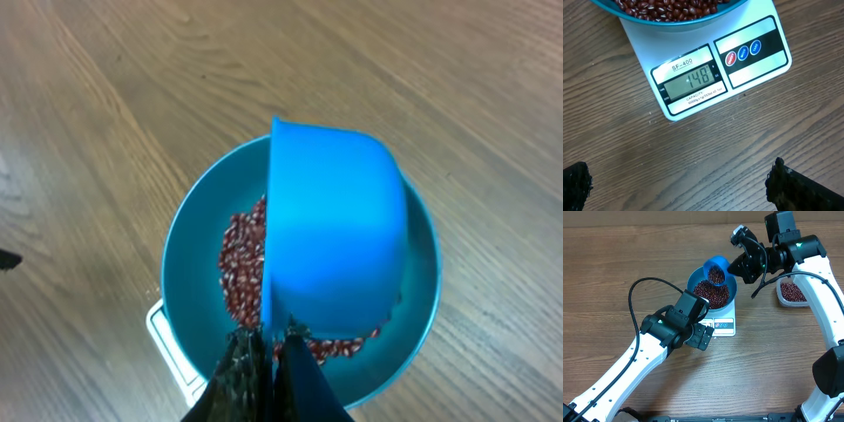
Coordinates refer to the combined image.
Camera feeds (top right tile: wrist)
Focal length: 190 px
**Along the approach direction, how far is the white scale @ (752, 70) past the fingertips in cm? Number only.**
13.2

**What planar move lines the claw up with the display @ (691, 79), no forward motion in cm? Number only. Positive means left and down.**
-0.9, -0.8

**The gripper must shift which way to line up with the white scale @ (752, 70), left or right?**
right

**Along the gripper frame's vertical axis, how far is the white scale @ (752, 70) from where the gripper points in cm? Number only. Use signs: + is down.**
-1.6

